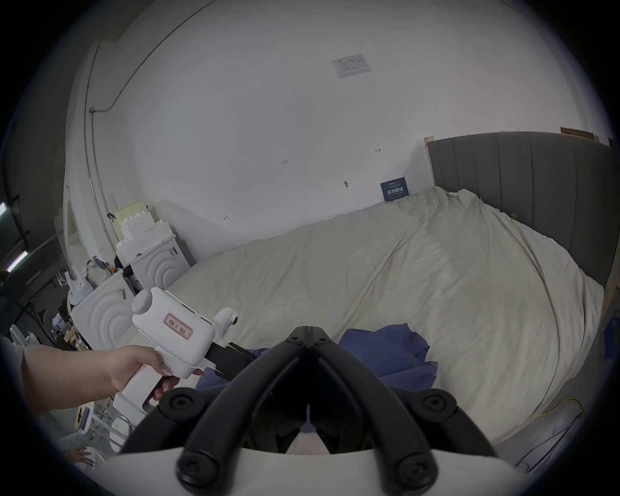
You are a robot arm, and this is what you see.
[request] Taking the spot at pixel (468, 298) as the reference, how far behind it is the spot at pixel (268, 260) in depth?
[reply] 595 mm
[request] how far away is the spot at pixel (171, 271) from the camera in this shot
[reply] 1298 mm
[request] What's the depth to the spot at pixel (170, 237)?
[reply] 1376 mm
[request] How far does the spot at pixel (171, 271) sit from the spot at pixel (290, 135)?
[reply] 1457 mm
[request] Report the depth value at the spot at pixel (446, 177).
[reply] 750 mm
